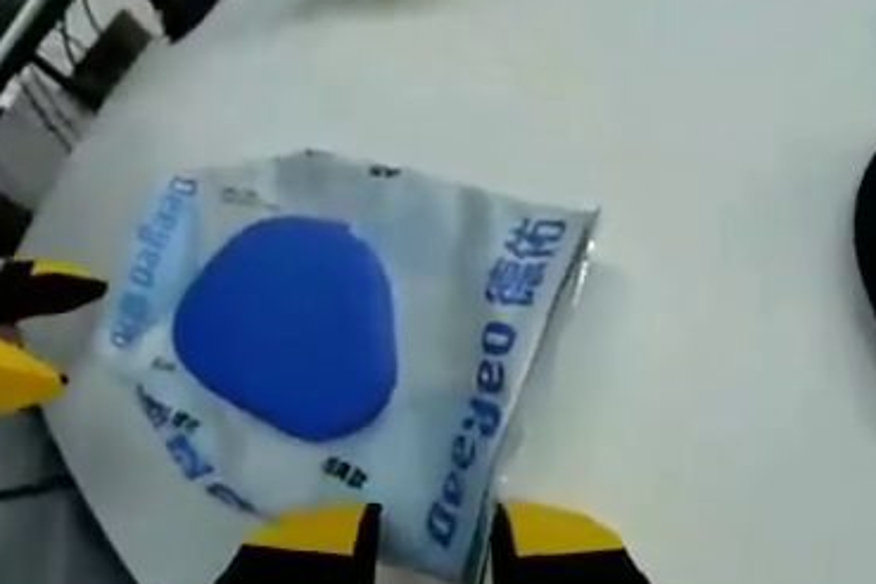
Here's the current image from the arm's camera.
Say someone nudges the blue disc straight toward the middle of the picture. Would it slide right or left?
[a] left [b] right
[b] right
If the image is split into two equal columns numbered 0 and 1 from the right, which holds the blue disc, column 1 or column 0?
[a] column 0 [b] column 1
[b] column 1
